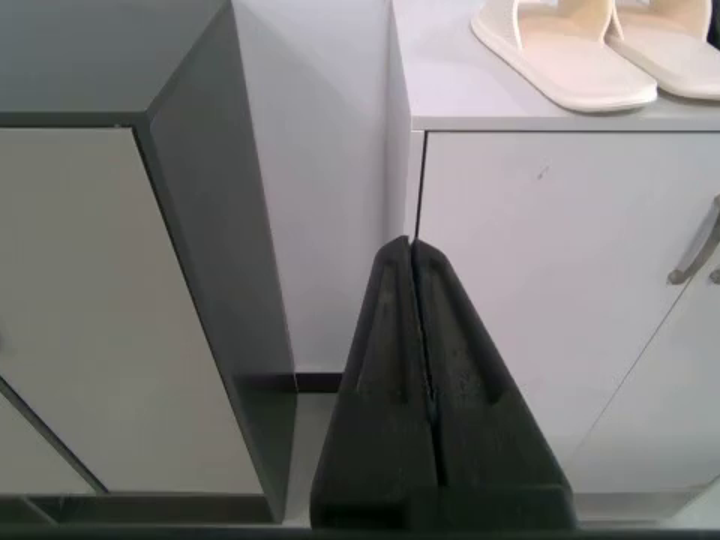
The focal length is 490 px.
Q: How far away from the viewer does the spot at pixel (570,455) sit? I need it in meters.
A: ~0.598 meters.
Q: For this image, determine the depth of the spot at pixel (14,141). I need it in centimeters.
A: ~30.7 centimeters.
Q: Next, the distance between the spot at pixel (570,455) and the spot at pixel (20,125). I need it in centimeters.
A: ~64.2 centimeters.
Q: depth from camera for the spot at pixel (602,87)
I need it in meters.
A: ~0.286 meters.
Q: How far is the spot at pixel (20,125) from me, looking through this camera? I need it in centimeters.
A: ~30.2 centimeters.
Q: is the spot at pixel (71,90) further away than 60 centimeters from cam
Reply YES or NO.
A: NO.
